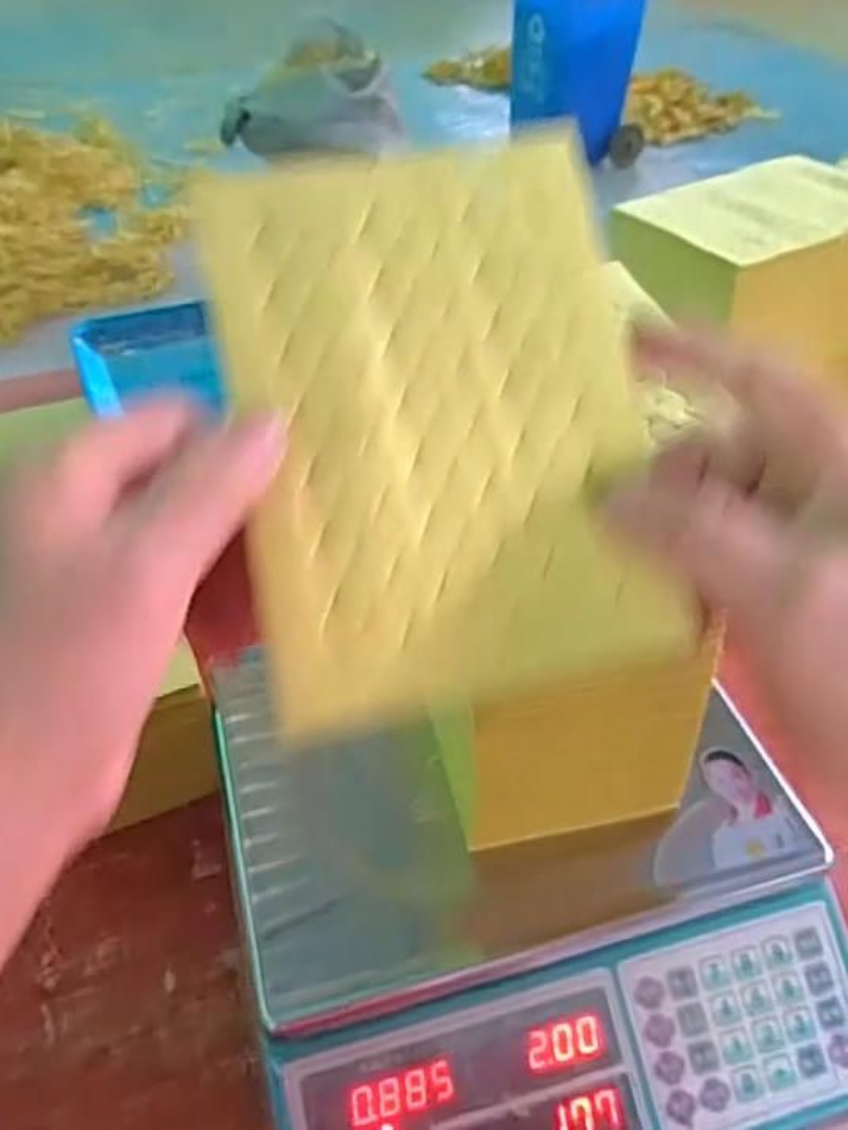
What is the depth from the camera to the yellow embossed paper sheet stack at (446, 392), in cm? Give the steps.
Edges: (384, 157), (491, 696)
Actual size across the line of sight ≈ 15.7 cm
Size in pixels = sqrt((491 - 384)^2 + (696 - 157)^2) = 550 px
Focal length ≈ 880 px
Distance from the camera = focal length * actual size / size in pixels = 880 * 15.7 / 550 = 25.1 cm
